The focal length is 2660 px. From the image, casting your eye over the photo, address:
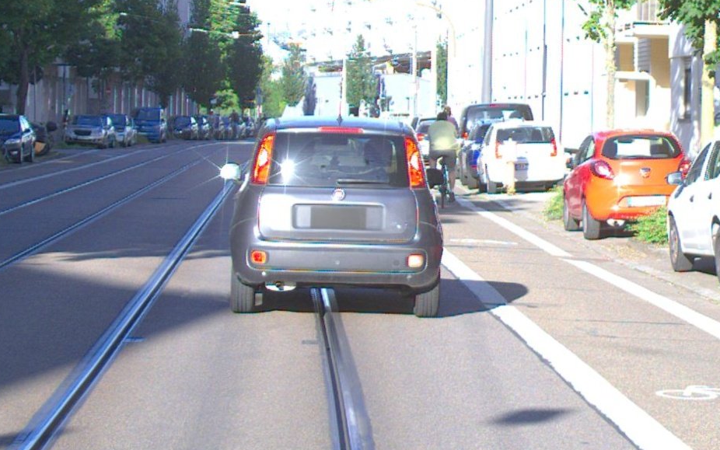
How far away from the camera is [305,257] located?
761 inches

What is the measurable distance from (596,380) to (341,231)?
3977 millimetres

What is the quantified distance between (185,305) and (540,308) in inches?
117

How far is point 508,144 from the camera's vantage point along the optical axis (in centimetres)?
5464

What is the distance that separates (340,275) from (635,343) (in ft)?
7.36

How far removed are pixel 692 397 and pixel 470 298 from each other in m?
7.33

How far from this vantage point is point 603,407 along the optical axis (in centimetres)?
1432

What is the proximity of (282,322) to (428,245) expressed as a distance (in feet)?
3.92

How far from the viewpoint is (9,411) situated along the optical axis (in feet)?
44.7

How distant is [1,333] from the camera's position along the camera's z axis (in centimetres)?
1808

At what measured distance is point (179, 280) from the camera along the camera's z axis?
78.7 ft

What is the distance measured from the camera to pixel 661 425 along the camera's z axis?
13.5 meters

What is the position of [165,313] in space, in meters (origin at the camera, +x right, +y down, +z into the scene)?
(-1.45, 0.66, 20.02)

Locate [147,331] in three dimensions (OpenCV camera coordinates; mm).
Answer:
(-1477, 734, 18633)

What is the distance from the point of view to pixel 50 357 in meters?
16.4

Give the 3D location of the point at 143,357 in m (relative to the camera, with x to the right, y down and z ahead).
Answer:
(-1.35, 0.82, 16.68)

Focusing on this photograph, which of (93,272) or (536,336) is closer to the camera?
(536,336)

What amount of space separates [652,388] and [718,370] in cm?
145

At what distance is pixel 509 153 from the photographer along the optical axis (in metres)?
54.4

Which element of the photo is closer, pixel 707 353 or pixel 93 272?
pixel 707 353

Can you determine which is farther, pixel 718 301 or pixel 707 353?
pixel 718 301
